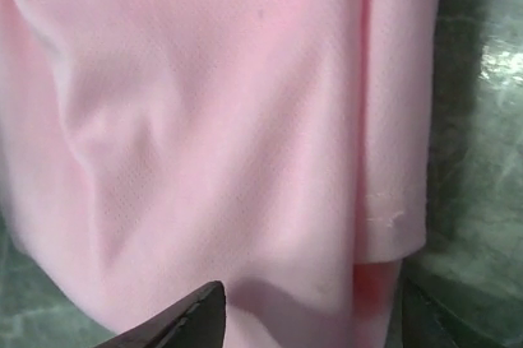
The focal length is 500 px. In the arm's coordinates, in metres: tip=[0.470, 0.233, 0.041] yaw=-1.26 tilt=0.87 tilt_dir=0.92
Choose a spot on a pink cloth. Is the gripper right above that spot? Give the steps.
Pink cloth: pixel (209, 94)
Where the gripper would land: (310, 294)
Offset right in the image ≈ -0.029 m
Offset up in the image ≈ 0.059 m
Image right, in the arm's axes = (cos(yaw), sin(yaw)) = (cos(-1.26), sin(-1.26)) = (0.306, -0.952)
Image up, in the arm's axes = (-sin(yaw), cos(yaw)) = (0.952, 0.306)
Move = offset right × image right + offset up × image up = -0.029 × (0.306, -0.952) + 0.059 × (0.952, 0.306) = (0.047, 0.046) m
New position = tip + move = (0.470, 0.233) + (0.047, 0.046) = (0.517, 0.279) m
Length of the move = √(0.047² + 0.046²) = 0.066 m
Lined up (within 0.02 m)? 0.066 ≥ 0.02, so no
